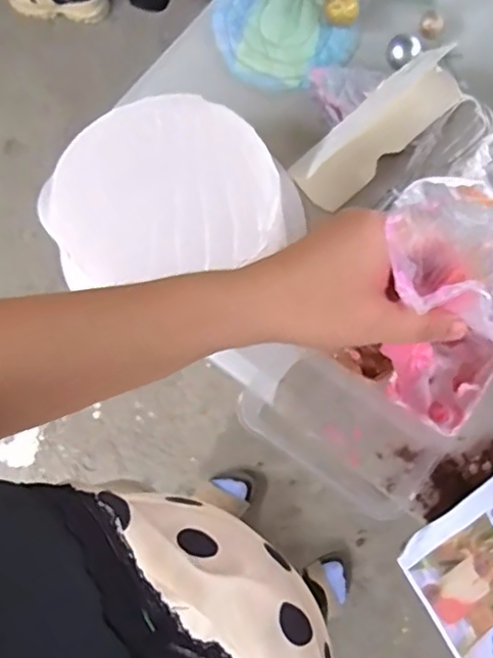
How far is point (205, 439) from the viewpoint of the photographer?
1.288 meters

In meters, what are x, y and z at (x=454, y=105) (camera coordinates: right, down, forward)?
(0.206, -0.218, 0.606)

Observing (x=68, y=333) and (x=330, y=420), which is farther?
(x=330, y=420)

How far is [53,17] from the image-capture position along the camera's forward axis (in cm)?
161.0

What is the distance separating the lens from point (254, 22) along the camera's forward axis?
0.703 metres

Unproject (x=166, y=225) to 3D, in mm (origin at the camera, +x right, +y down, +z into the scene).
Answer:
(-70, -91, 572)

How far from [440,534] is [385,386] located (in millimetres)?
139

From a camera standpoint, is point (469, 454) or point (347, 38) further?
point (347, 38)

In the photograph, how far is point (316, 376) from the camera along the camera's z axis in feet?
1.886

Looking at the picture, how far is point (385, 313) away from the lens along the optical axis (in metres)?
0.304

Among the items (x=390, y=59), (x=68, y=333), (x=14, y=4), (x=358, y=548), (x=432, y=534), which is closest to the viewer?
(x=68, y=333)

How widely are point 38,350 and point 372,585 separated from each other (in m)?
1.054

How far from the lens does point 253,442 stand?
129.0 centimetres

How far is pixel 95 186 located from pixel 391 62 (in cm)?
34.0

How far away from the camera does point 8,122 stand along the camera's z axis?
158.8 cm

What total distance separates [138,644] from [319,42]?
633 millimetres

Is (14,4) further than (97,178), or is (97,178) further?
(14,4)

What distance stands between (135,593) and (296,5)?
25.27 inches

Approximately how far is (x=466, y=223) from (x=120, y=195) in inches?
14.37

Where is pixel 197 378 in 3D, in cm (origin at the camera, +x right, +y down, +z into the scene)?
(-10.3, 11.1, 134.3)

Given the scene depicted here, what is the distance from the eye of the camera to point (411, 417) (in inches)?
20.98

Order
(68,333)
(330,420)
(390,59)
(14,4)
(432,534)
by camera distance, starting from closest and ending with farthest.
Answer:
1. (68,333)
2. (432,534)
3. (330,420)
4. (390,59)
5. (14,4)

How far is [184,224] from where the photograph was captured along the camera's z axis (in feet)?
1.877
